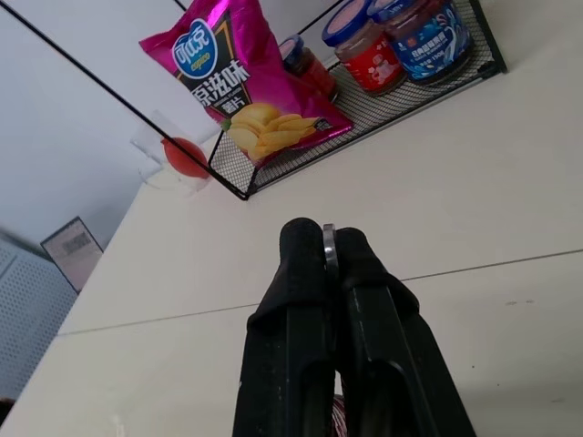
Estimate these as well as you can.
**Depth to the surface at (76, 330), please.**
Roughly 60 cm.

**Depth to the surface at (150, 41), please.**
Roughly 35 cm.

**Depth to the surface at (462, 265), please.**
Roughly 21 cm.

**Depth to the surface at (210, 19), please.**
Roughly 31 cm.

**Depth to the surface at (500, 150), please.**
Roughly 23 cm.

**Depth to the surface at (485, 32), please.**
Roughly 26 cm.

